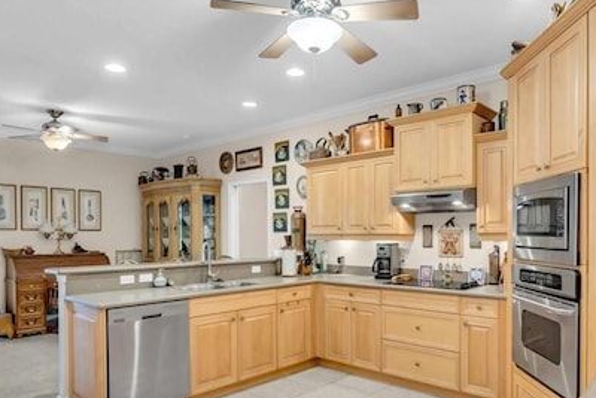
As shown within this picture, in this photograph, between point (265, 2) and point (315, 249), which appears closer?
point (265, 2)

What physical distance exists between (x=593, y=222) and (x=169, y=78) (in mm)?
3714

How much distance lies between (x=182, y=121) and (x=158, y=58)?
2098mm

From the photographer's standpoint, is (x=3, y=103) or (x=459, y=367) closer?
(x=459, y=367)

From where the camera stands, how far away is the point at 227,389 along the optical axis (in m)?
3.68

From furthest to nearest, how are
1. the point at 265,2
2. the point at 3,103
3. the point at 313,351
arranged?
the point at 3,103, the point at 313,351, the point at 265,2

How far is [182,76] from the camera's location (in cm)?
432

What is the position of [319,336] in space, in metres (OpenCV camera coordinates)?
(0.23, 1.40, 4.35)

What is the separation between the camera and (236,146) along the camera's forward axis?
667cm

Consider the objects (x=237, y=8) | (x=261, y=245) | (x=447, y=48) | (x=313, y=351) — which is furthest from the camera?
(x=261, y=245)

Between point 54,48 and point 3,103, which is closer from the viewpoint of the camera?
point 54,48

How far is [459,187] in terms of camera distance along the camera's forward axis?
144 inches

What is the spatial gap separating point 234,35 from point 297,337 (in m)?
2.72

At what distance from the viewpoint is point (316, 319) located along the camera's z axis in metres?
4.39

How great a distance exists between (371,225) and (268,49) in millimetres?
2107

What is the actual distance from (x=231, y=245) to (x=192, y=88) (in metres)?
2.75

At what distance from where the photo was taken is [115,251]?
752 cm

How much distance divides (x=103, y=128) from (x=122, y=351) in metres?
4.16

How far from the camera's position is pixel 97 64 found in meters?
4.06

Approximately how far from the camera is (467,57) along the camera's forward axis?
3706mm

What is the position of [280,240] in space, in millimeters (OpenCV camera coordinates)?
(-209, 566, 5812)

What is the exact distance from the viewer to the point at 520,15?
2988 millimetres

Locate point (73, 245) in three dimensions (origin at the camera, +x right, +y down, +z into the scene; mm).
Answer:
(-3440, 743, 7024)
